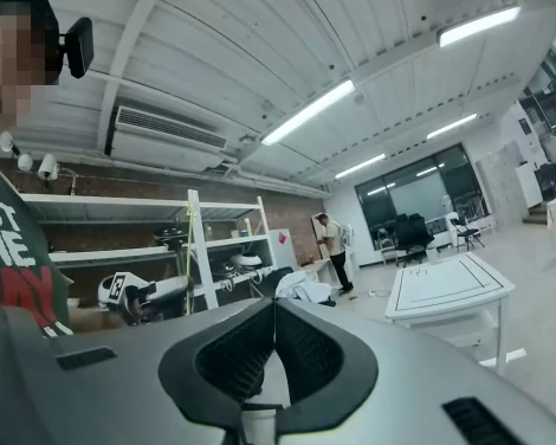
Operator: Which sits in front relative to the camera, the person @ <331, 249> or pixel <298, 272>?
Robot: Pixel <298, 272>
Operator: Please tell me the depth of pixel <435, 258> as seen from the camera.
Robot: 1.09 meters
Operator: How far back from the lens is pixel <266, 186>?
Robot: 3.55 meters
